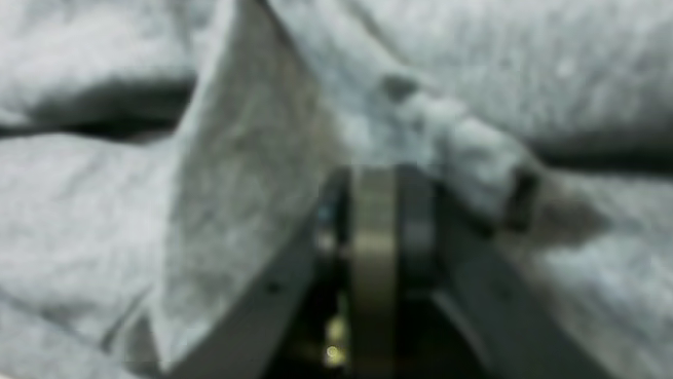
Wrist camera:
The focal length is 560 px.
From the camera's viewpoint, is the spot at column 142, row 1 closer in than the spot at column 227, row 17?
no
From the camera's viewpoint, is the spot at column 17, row 362 closer in than the spot at column 669, row 10?
no
From the camera's viewpoint, is the spot at column 279, row 82 closer in than the spot at column 52, row 71?
yes
Looking at this photo, what's the depth of the spot at column 381, row 321?
roughly 91mm
Distance from the spot at column 227, row 17 to the spot at column 279, row 82?
roughly 19mm
How far is the spot at column 669, row 10 away from the spot at column 17, row 362?
roughly 186mm
How far would I have to move to get from the spot at column 52, row 71 to the spot at column 381, row 321 in a straight line?
roughly 126mm
